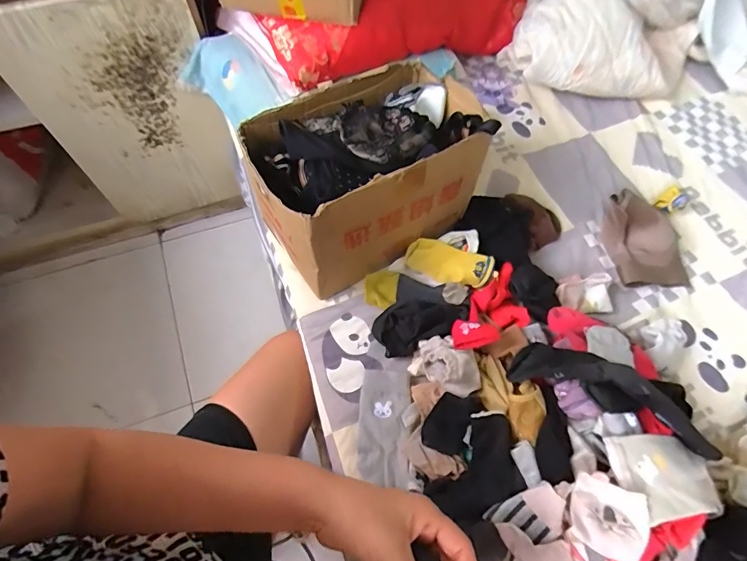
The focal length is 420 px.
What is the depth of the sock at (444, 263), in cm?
67.0
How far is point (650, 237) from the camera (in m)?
0.72
